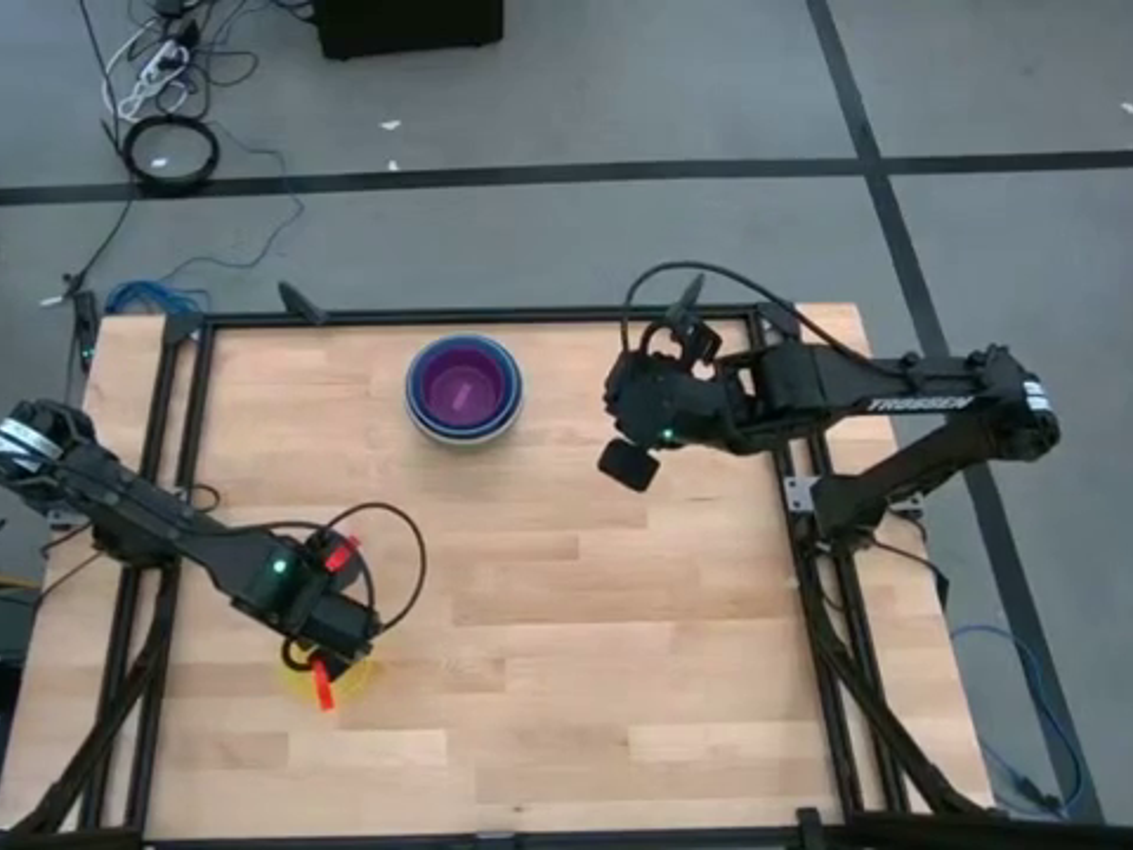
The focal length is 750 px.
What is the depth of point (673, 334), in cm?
76.6
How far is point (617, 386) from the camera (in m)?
0.72
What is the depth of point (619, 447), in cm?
76.0
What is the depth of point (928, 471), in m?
0.79
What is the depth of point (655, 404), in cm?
64.0
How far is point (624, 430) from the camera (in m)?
0.79
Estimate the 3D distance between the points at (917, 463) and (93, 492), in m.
0.81
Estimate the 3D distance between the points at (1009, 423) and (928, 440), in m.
0.13
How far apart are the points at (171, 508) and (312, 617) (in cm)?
17.4
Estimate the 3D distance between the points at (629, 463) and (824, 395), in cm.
20.8
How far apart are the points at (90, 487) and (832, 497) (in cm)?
80.5
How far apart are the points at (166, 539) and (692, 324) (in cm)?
54.0
